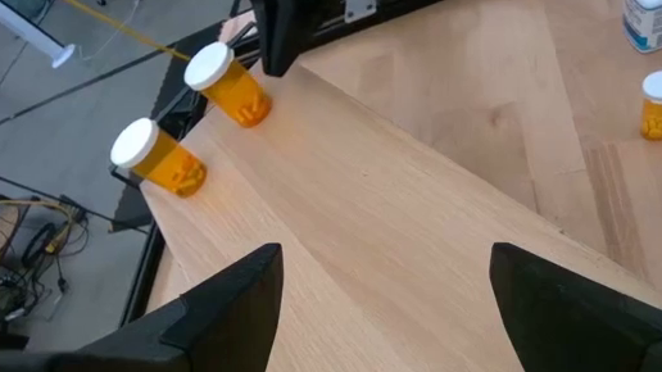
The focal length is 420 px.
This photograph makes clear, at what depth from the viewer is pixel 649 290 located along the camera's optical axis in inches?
7.00

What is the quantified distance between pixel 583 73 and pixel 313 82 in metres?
0.27

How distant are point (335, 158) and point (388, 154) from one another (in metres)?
0.04

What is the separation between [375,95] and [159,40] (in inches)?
121.34

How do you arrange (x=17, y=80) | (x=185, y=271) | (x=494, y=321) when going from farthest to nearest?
(x=17, y=80) > (x=185, y=271) > (x=494, y=321)

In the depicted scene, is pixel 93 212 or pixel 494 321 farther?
pixel 93 212

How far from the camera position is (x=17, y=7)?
4281mm

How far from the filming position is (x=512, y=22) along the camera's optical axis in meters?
0.48

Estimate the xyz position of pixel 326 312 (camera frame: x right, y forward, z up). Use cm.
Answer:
(-0.3, 25.6, -7.8)

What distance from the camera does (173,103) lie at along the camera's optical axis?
710 mm

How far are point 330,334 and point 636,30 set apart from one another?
0.39 m

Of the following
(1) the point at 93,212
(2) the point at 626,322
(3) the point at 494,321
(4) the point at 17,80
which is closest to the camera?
(2) the point at 626,322

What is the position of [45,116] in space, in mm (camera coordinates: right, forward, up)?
(-2354, 3533, 577)

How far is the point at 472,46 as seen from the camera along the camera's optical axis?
492 mm

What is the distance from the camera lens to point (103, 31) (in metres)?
3.84

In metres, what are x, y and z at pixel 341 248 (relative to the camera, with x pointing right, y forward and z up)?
(0.007, 0.273, -0.041)

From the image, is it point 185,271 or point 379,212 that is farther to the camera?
point 185,271

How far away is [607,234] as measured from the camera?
0.32m

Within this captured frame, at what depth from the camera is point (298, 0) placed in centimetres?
32.8

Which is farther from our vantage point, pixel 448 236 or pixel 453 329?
pixel 448 236

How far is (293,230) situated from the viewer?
0.30 meters

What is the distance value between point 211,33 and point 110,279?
1.64m

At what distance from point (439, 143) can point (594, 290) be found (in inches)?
15.31
